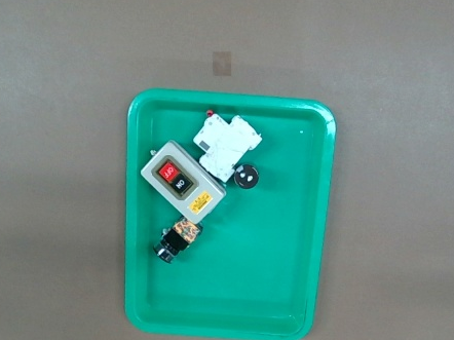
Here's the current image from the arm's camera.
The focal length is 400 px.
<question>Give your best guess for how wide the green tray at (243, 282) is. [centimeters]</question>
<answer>Roughly 26.2 cm.</answer>
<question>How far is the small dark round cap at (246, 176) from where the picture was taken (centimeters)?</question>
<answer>Roughly 49.3 cm.</answer>
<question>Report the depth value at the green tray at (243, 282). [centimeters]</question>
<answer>Roughly 57.5 cm.</answer>
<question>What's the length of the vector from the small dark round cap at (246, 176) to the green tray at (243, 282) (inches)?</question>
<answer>Roughly 6.5 in.</answer>
